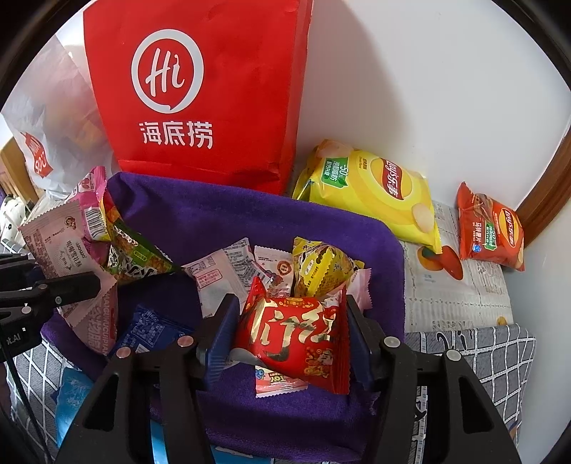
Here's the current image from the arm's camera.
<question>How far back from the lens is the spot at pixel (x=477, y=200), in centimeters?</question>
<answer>~23.6 centimeters</answer>
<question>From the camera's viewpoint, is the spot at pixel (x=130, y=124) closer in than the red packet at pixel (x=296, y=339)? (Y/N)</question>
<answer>N</answer>
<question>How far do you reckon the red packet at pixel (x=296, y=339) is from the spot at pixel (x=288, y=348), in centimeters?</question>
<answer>~0.5 centimeters</answer>
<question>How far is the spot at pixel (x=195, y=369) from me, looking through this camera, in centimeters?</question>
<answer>~6.4 centimeters</answer>
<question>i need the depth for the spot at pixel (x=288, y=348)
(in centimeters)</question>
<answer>~8.9 centimeters</answer>
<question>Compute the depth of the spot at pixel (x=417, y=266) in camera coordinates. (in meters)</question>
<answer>~0.220 meters</answer>
